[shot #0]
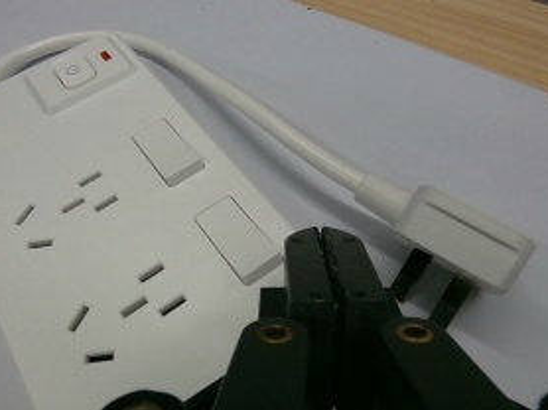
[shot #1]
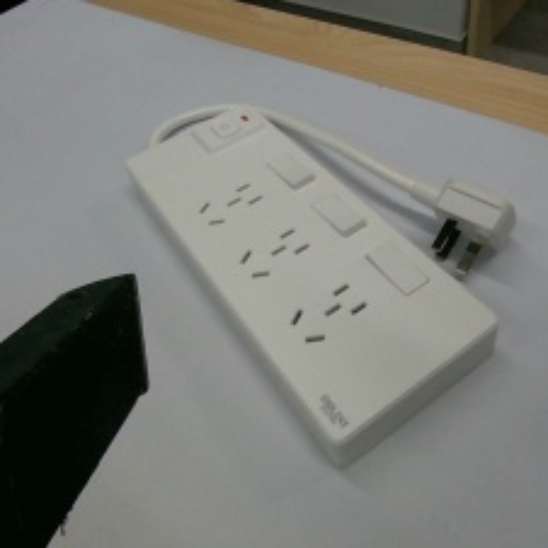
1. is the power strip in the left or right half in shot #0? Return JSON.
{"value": "left"}
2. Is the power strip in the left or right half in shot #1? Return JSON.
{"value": "right"}
